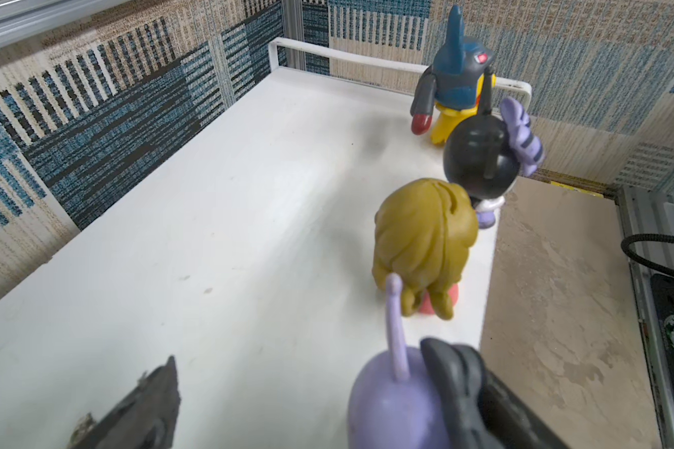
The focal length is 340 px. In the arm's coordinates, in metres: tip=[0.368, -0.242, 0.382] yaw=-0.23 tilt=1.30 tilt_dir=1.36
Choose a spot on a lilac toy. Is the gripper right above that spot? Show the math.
Lilac toy: at (397, 431)
Where the gripper would land: (329, 429)
Error right in the picture ≈ 0.017 m
Error up in the picture ≈ -0.015 m
Picture right, in the arm's axes = (cos(yaw), sin(yaw)) = (cos(-0.23), sin(-0.23)) = (0.974, -0.228)
Picture up, in the arm's axes = (-sin(yaw), cos(yaw)) = (0.228, 0.974)
Move = error right × picture right + error up × picture up = 0.017 × (0.974, -0.228) + (-0.015) × (0.228, 0.974) = (0.013, -0.018) m
Target = tip + move = (0.368, -0.242) + (0.013, -0.018) = (0.381, -0.260) m
Distance to move = √(0.013² + (-0.018)²) = 0.022 m
Lined up (within 0.02 m)? 0.022 ≥ 0.02, so no
